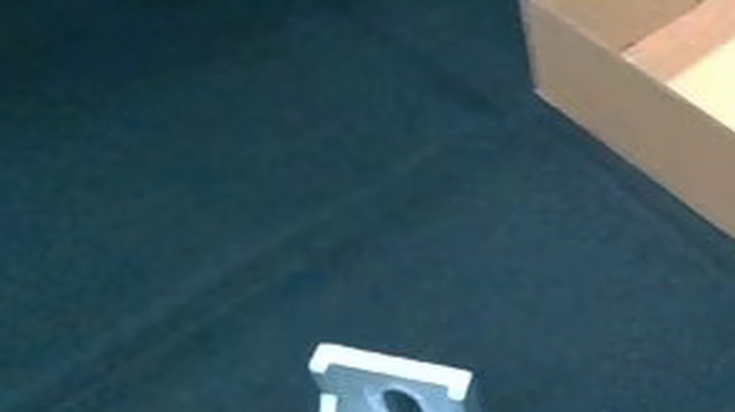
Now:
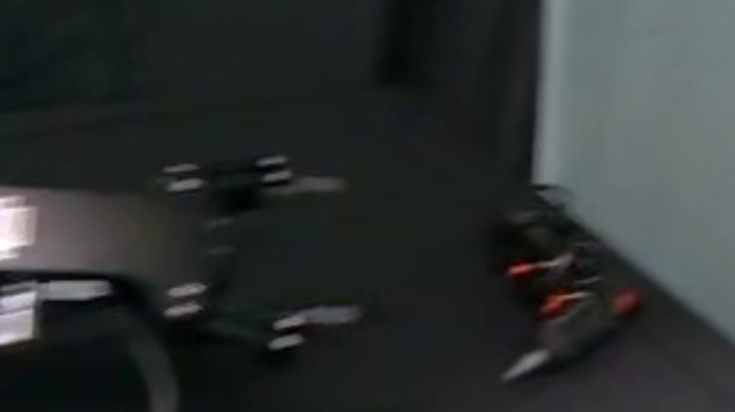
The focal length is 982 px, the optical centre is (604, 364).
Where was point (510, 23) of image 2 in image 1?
out of view
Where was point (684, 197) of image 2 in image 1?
out of view
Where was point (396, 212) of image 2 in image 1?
out of view
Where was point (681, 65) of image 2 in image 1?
out of view
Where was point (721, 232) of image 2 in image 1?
out of view
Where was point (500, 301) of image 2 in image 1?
out of view
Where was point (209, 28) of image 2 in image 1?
out of view
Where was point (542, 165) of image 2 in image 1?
out of view
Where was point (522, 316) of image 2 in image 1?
out of view
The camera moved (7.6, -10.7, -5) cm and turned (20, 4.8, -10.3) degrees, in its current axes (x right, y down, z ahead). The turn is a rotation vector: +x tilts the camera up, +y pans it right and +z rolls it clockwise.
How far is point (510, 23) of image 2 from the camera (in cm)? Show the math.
Match in image 1: out of view, so can't triangulate
Estimated depth ~ 107.0 cm
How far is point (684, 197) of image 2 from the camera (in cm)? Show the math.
Match in image 1: out of view, so can't triangulate
Estimated depth ~ 105.0 cm
